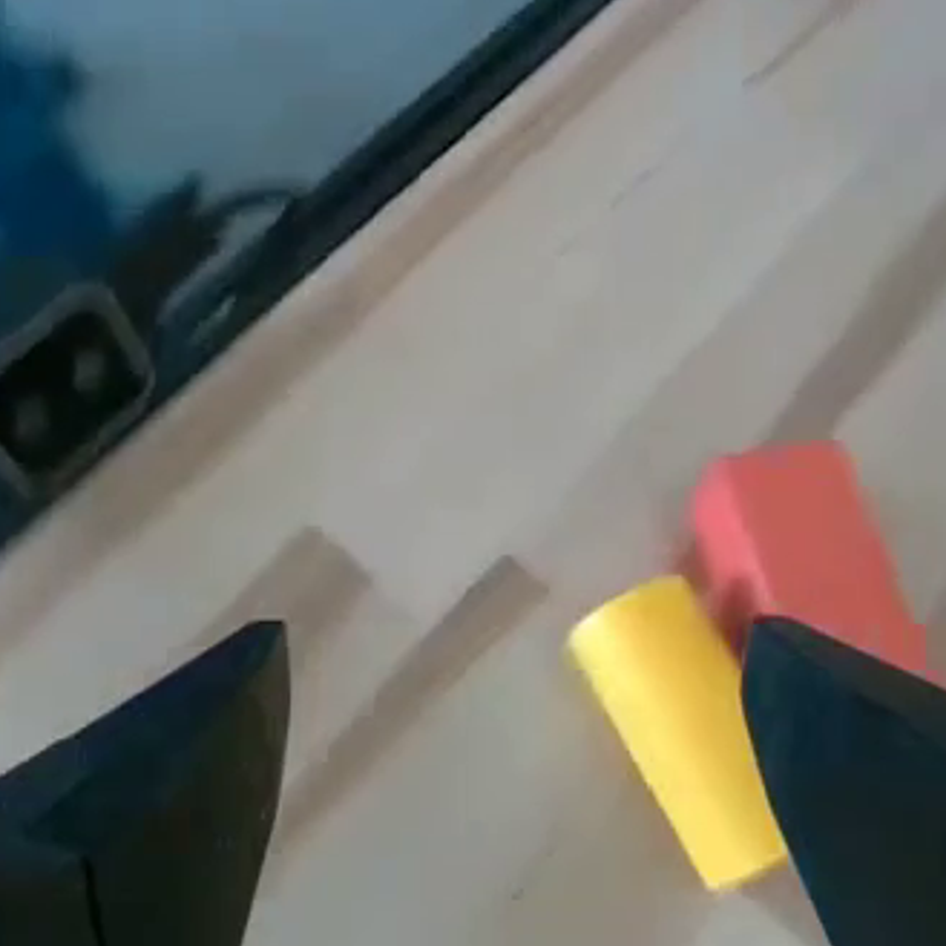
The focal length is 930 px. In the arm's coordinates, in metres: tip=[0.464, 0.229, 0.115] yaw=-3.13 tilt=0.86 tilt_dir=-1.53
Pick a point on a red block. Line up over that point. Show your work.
Red block: pixel (795, 559)
Where the gripper would land: (499, 829)
Error right in the picture ≈ 0.065 m
Error up in the picture ≈ 0.049 m
Picture right, in the arm's axes = (cos(yaw), sin(yaw)) = (cos(-3.13), sin(-3.13)) = (-1.000, -0.012)
Picture up, in the arm's axes = (-sin(yaw), cos(yaw)) = (0.012, -1.000)
Move = error right * picture right + error up * picture up = 0.065 * (-1.000, -0.012) + 0.049 * (0.012, -1.000) = (-0.064, -0.050) m
Goal = tip + move = (0.464, 0.229) + (-0.064, -0.050) = (0.400, 0.179) m
Distance to move = sqrt((-0.064)^2 + (-0.050)^2) = 0.081 m
Lined up already (within 0.02 m)? 0.081 >= 0.02, so no
